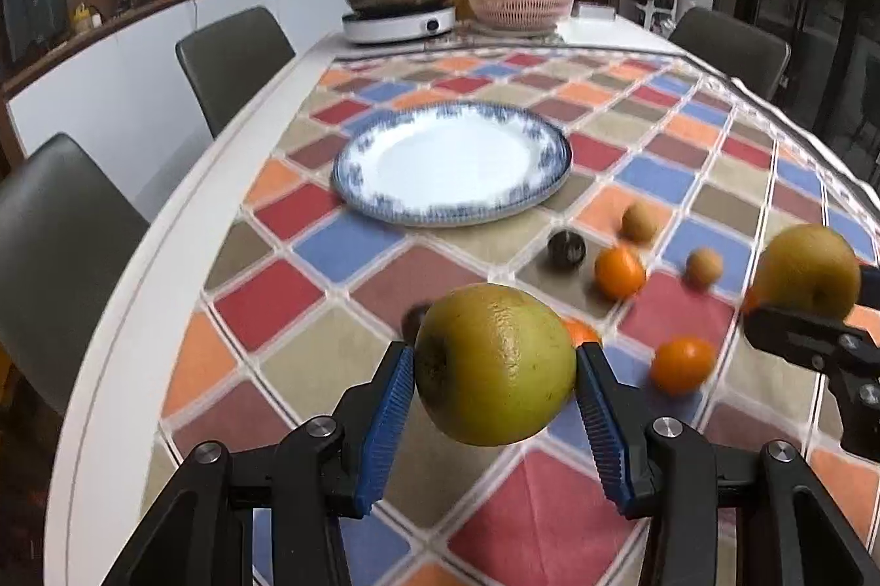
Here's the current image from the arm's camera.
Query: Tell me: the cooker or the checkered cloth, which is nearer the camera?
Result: checkered cloth
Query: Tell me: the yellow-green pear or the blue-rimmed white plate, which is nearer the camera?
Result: yellow-green pear
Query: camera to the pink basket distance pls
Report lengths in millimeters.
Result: 659
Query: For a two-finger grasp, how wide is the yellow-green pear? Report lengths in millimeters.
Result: 44
